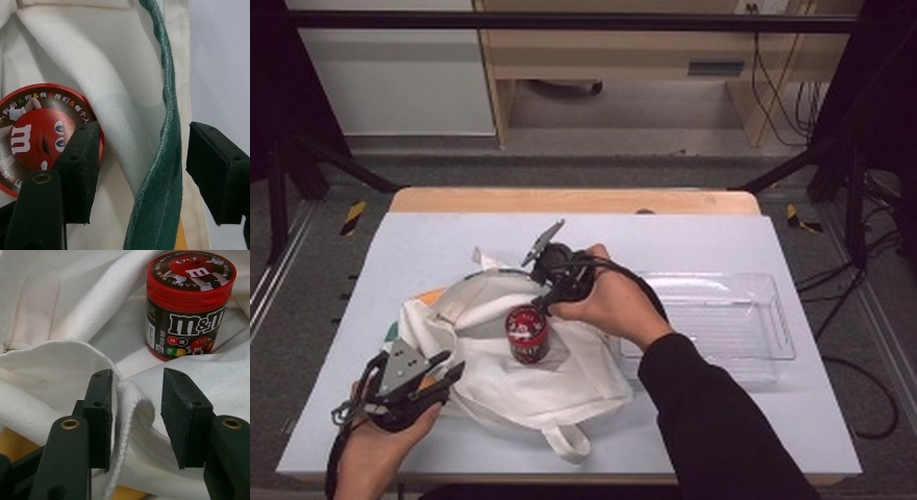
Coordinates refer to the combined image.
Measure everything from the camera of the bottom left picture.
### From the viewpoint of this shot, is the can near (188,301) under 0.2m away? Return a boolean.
True

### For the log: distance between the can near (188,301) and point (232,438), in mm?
My estimate is 113mm.

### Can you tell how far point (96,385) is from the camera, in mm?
Looks like 89mm.

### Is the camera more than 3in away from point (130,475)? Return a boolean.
True

